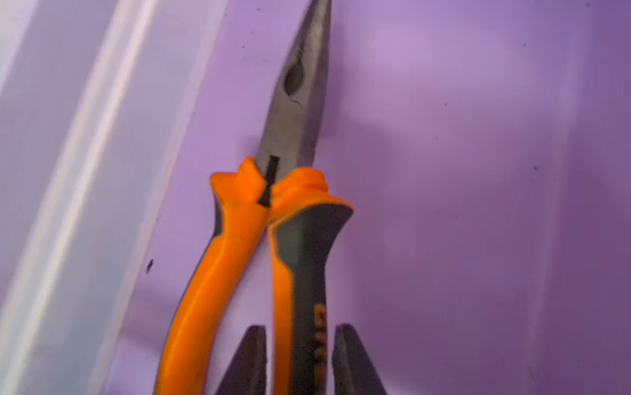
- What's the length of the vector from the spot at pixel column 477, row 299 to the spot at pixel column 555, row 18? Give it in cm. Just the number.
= 9.6
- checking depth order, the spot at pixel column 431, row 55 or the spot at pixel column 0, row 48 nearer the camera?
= spot at pixel column 431, row 55
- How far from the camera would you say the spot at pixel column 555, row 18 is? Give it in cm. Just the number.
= 12.7
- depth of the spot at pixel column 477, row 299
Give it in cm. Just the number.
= 12.7
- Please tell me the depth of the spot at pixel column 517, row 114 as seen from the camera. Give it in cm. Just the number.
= 12.8
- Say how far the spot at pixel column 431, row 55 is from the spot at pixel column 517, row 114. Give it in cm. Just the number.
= 3.5
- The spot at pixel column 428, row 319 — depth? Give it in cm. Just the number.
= 13.0
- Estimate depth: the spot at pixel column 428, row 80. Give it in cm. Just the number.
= 13.4
